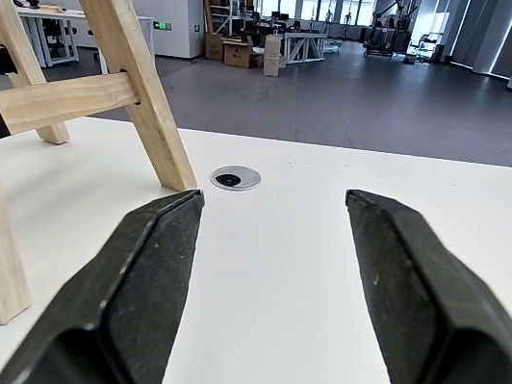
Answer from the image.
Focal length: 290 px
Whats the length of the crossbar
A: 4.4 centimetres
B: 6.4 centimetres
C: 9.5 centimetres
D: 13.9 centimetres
C
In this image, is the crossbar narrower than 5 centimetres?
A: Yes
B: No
A
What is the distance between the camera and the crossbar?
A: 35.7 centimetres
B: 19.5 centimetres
B
